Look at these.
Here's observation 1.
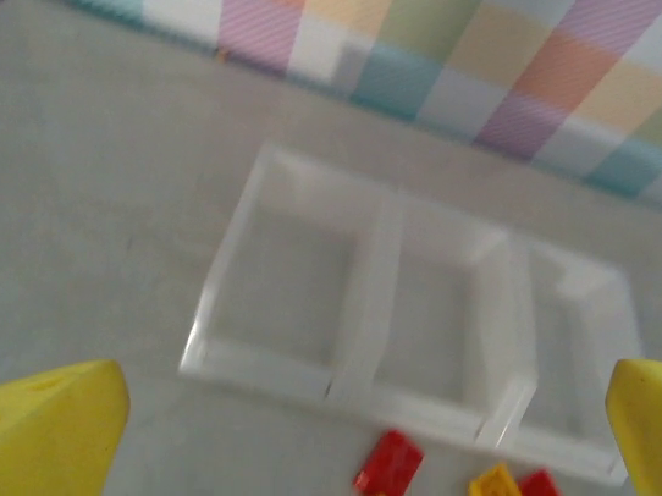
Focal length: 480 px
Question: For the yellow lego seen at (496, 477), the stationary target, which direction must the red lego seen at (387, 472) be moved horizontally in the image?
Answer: Right

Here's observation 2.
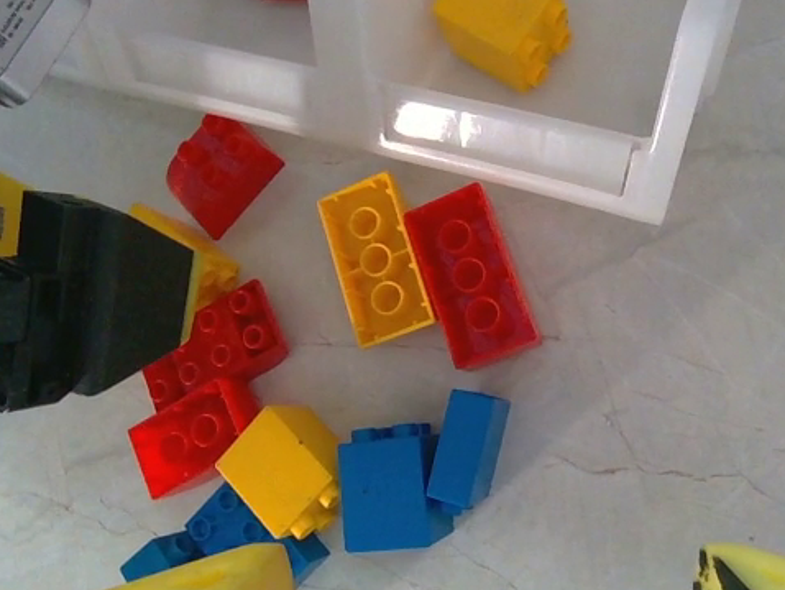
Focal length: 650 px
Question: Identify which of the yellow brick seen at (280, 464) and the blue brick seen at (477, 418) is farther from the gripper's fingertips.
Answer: The yellow brick

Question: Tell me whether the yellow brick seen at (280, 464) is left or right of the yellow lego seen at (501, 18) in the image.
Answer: Left

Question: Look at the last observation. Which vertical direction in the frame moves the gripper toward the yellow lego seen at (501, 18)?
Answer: Up

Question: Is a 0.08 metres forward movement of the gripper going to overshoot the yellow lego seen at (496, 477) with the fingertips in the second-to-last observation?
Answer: Nope

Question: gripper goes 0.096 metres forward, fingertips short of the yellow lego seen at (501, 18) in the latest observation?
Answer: Yep

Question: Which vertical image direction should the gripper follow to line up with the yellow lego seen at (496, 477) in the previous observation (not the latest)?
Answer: Down

